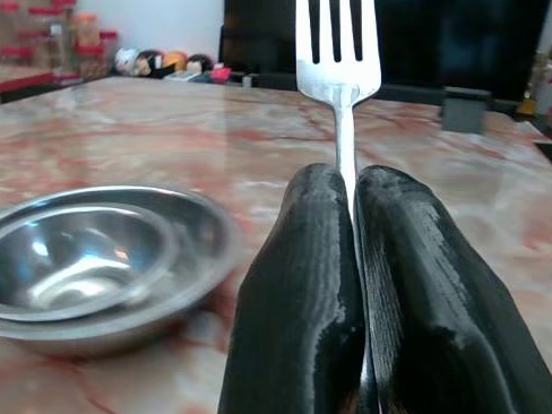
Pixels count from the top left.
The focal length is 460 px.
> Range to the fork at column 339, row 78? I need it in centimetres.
12.1 cm
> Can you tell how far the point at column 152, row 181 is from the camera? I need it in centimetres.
46.7 cm
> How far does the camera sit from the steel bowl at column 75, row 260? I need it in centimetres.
28.7 cm
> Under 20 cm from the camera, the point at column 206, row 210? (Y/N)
N
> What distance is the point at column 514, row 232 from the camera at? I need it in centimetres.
40.0 cm
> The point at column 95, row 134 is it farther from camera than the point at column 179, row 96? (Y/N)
N
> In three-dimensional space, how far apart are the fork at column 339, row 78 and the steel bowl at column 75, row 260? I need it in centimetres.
22.8 cm
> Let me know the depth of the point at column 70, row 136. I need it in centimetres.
60.0 cm
